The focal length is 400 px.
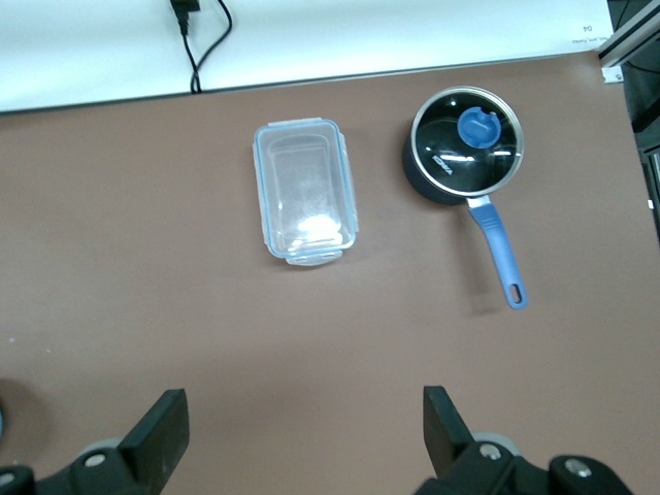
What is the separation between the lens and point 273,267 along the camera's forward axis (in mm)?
644

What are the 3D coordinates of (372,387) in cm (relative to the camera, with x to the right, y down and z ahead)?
(6.4, 21.9, 63.1)

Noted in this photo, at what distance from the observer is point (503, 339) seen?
25.53 inches

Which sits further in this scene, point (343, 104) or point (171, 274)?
point (343, 104)

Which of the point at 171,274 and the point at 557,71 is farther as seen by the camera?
the point at 557,71

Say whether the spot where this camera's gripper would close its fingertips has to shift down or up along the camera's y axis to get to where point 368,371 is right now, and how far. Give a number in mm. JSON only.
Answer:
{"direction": "down", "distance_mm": 135}

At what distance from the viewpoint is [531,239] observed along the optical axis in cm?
66.7

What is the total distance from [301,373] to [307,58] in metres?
0.526

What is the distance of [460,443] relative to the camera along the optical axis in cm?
11.2

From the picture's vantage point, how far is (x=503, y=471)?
0.315 ft

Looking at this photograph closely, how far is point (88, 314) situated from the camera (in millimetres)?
622

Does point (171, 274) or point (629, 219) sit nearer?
point (171, 274)

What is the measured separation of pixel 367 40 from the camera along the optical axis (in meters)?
0.688

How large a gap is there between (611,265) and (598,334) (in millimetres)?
119

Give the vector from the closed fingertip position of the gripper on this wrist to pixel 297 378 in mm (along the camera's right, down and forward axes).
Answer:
(-44, 145, 463)

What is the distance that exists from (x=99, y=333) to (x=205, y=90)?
16.93 inches

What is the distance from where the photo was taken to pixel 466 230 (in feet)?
2.179

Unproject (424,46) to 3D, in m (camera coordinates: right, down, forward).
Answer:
(0.160, -0.352, 0.691)

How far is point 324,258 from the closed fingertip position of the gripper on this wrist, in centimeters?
43.9

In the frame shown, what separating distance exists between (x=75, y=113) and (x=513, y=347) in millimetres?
816

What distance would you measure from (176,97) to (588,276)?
75.3 centimetres

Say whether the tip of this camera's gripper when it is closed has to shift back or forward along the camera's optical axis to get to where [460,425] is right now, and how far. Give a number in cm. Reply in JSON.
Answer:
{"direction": "back", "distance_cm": 4.6}

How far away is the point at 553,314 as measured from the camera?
0.656 m

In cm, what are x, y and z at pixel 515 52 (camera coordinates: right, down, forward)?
(32.2, -34.7, 69.7)

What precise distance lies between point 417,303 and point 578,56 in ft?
1.730
